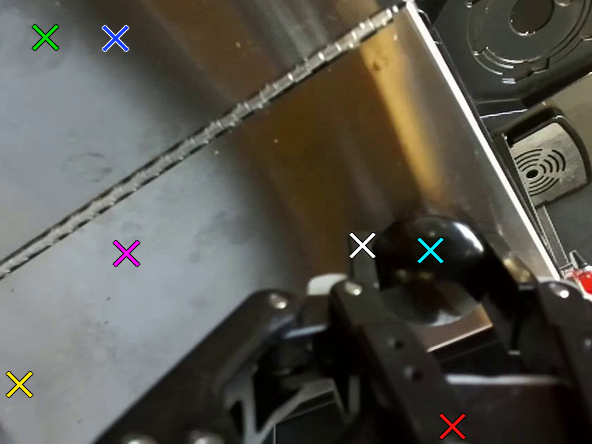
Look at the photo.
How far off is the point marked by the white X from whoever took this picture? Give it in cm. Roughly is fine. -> About 16 cm from the camera.
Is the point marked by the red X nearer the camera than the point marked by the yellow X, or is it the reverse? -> The point marked by the red X is closest.
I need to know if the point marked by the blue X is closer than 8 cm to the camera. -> no
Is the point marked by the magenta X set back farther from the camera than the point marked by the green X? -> yes
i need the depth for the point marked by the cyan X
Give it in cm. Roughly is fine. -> The point marked by the cyan X sits about 16 cm away.
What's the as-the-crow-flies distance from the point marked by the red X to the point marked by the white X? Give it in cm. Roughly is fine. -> Estimated: 9 cm.
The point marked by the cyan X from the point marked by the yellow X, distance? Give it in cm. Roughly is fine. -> Somewhere around 24 cm.
